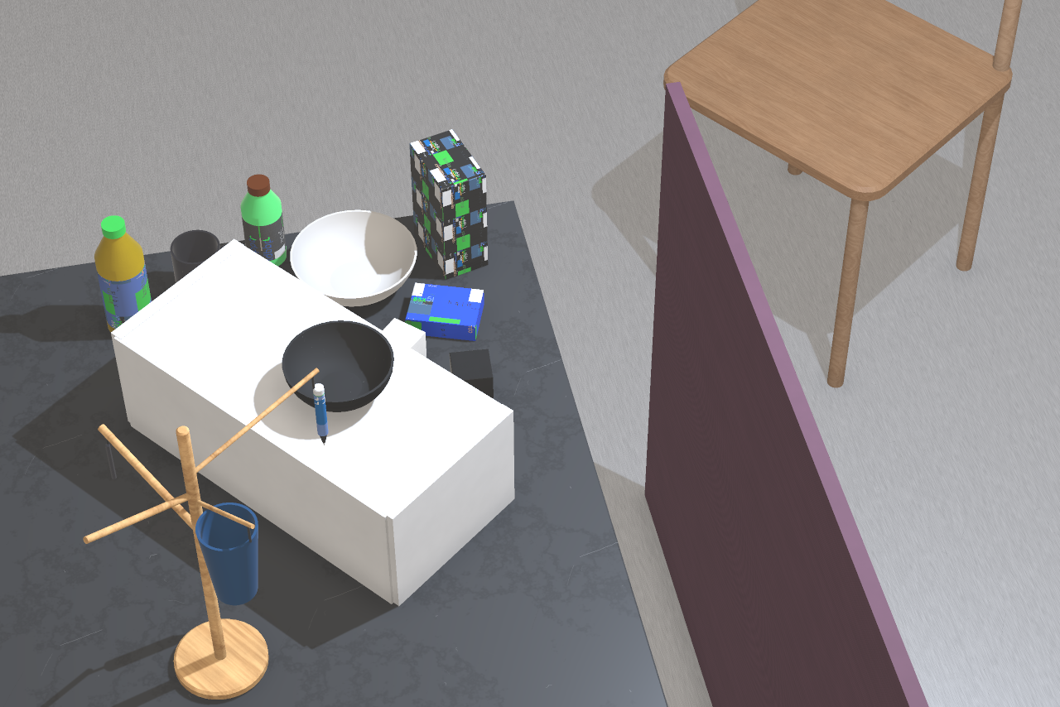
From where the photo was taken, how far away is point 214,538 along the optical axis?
2468 mm

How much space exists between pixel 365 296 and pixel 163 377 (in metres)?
0.339

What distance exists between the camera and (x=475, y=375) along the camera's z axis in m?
2.918

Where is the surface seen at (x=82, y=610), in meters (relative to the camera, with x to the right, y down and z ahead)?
(-0.529, 0.304, 2.729)

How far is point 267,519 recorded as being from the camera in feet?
9.260

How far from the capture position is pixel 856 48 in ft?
12.560

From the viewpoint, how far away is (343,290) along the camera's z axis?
3.089 meters

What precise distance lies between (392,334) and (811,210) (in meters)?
1.458

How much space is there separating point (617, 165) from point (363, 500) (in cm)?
179.5

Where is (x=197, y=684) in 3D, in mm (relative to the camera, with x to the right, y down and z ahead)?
(-380, 378, 2639)

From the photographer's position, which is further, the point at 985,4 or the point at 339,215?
the point at 985,4

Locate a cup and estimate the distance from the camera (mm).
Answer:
[230, 552], 2407 mm

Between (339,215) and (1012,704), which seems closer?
(339,215)

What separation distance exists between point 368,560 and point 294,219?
1.607m

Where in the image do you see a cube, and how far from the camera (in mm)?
(474, 369), 2925 mm

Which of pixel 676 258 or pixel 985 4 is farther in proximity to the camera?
pixel 985 4

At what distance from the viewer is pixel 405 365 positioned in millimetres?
2778

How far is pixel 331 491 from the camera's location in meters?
2.665

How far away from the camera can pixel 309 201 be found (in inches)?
167.37
